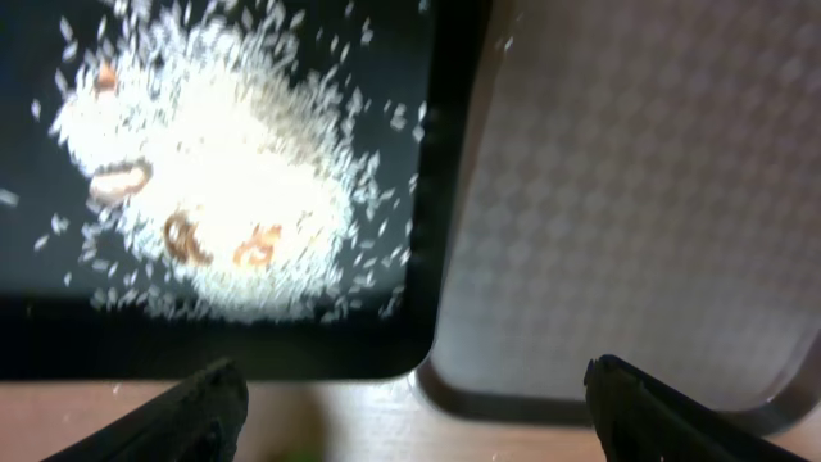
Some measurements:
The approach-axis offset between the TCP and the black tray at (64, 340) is 8 centimeters.
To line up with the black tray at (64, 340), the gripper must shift left.
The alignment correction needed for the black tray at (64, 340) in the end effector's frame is 16 centimeters left and 6 centimeters down.
